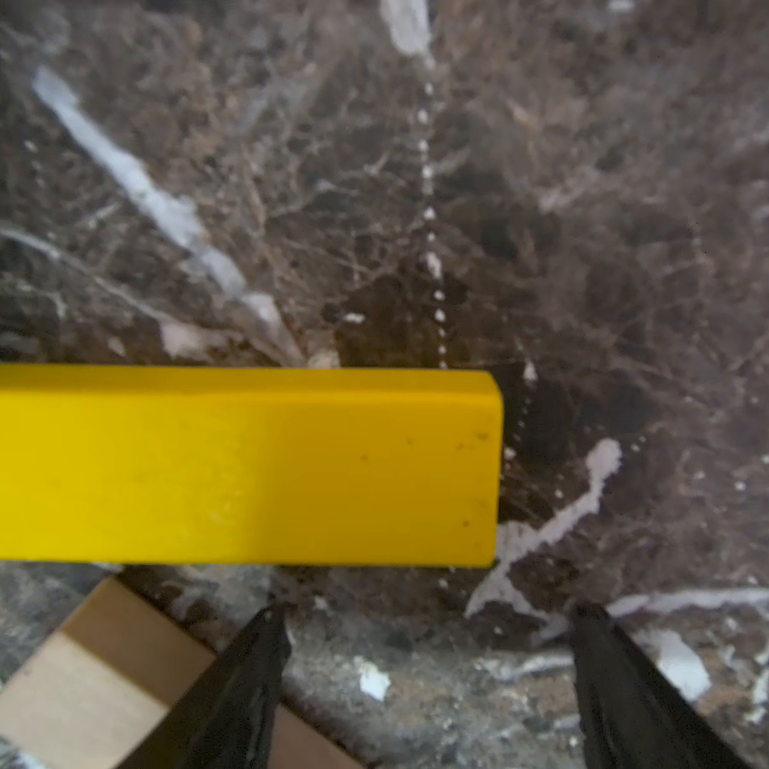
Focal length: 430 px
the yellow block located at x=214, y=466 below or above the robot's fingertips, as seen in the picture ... above
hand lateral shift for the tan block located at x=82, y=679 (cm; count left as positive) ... 6.6
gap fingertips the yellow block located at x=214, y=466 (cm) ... 5.8
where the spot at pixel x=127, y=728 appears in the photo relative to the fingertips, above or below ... below
